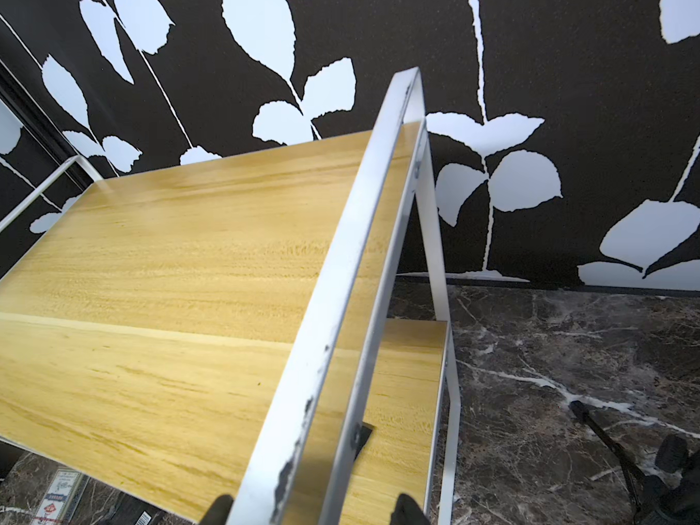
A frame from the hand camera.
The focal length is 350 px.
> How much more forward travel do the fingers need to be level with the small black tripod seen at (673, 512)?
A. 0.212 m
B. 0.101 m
B. 0.101 m
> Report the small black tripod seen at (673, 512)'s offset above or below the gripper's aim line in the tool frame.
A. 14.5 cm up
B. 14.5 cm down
B. 14.5 cm down
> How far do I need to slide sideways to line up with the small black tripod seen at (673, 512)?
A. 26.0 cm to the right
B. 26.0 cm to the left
A. 26.0 cm to the right
